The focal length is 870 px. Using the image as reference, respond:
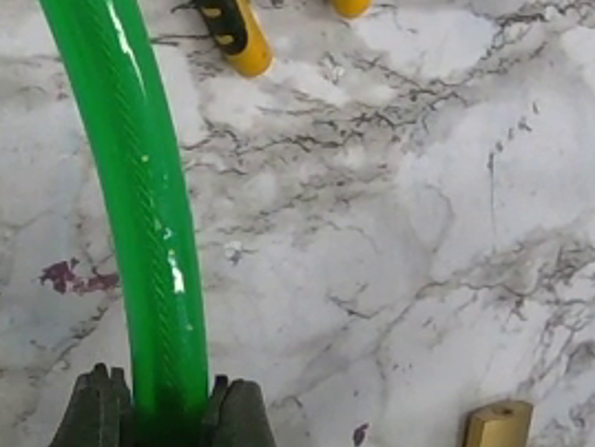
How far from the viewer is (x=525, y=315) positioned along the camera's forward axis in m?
0.401

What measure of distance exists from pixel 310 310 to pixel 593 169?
179 millimetres

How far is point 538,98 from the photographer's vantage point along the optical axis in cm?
37.4

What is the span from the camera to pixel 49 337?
0.238 metres

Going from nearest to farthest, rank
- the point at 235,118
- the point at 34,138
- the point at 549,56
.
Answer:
the point at 34,138
the point at 235,118
the point at 549,56

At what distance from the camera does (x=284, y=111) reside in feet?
0.924

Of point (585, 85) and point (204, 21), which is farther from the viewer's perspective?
point (585, 85)

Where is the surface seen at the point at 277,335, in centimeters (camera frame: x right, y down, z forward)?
(-0.7, 3.9, 29.8)

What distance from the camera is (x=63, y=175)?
0.233m

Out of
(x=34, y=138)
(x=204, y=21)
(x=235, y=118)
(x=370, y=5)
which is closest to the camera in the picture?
(x=34, y=138)

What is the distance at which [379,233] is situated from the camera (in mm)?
324

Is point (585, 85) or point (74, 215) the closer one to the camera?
point (74, 215)

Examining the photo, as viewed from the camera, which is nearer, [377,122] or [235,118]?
[235,118]

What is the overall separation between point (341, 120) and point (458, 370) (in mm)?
134

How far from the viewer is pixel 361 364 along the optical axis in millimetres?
331

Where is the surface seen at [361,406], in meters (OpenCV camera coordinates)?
(0.024, 0.071, 0.335)

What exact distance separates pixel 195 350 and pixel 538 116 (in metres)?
0.288

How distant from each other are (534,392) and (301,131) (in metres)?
0.204

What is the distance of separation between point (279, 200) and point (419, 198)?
0.230ft

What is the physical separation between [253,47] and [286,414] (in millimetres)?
132

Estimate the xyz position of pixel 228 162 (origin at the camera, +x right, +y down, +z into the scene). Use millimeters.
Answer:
(-22, -19, 270)

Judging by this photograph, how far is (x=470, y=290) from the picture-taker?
1.208 ft

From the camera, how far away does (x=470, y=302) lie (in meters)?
0.370
